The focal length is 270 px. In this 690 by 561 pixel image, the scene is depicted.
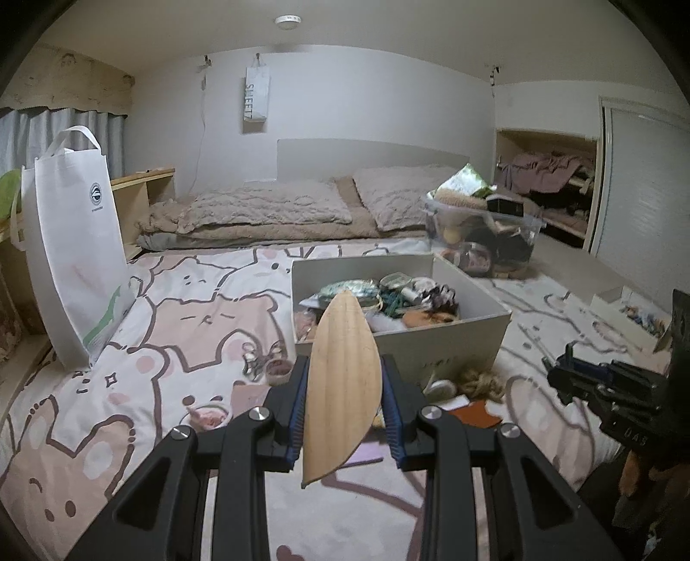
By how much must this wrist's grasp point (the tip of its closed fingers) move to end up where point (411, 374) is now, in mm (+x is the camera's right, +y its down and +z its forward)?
(92, 70, 203)

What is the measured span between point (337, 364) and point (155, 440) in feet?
1.011

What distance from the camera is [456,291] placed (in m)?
0.479

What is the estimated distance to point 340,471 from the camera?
248 mm

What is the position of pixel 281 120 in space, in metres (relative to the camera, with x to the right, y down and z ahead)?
(-0.304, -0.884, 1.097)

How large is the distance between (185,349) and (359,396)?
17.07 inches

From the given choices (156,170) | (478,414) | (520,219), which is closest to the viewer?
(478,414)

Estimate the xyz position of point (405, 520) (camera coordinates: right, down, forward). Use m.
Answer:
(0.062, 0.222, 0.187)

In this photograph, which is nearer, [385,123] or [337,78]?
[337,78]

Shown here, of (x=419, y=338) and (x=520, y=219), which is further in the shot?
(x=520, y=219)

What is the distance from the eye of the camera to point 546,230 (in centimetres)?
117.8

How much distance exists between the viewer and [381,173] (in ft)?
3.905

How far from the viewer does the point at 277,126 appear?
1.111 m

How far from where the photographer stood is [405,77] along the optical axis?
107.7 cm

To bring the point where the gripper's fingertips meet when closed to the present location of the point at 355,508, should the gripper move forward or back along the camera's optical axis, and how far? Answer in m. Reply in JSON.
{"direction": "forward", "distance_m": 0.072}

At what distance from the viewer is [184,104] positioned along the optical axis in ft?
2.980

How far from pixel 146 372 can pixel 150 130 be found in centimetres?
134.7

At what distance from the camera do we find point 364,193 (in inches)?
45.53

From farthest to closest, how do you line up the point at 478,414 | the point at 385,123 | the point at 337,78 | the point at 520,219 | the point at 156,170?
the point at 385,123 → the point at 337,78 → the point at 156,170 → the point at 520,219 → the point at 478,414

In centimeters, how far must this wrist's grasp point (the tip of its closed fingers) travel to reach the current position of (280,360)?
27.8

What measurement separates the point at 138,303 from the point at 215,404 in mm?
396

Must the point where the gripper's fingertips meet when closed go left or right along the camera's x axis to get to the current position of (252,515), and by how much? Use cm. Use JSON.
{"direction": "left", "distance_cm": 2.0}

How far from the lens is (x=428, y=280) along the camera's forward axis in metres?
0.498

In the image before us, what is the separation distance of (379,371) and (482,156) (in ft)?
6.122

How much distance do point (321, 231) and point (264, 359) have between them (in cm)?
65.3

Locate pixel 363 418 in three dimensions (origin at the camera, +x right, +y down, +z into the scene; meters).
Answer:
(0.008, 0.044, 0.088)

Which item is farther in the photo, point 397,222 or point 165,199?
point 165,199
